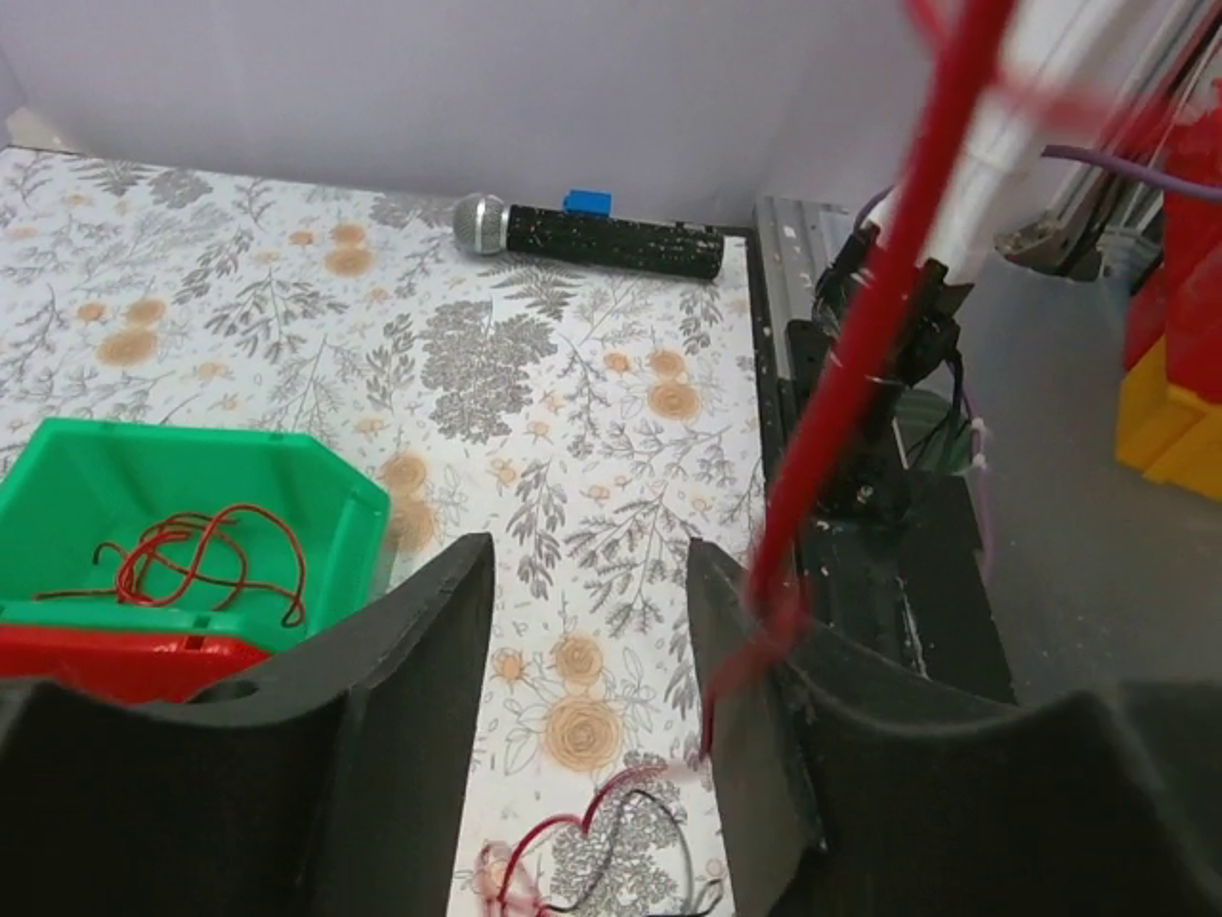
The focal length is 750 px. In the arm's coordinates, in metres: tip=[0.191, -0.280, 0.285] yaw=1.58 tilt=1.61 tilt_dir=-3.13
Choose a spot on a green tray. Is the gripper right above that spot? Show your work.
Green tray: at (90, 482)
Spot straight below the gripper: (548, 883)
Error right in the picture ≈ -0.266 m
Error up in the picture ≈ 0.181 m
Picture right, in the arm's axes = (cos(yaw), sin(yaw)) = (cos(1.58), sin(1.58)) = (-0.009, 1.000)
Picture up, in the arm's axes = (-sin(yaw), cos(yaw)) = (-1.000, -0.009)
Move = error right · picture right + error up · picture up = -0.266 · (-0.009, 1.000) + 0.181 · (-1.000, -0.009) = (-0.179, -0.268) m
Goal = tip + move = (0.191, -0.280) + (-0.179, -0.268) = (0.012, -0.548) m
Distance to move = √((-0.179)² + (-0.268)²) = 0.322 m
Lined up (within 0.02 m)? 0.322 ≥ 0.02, so no
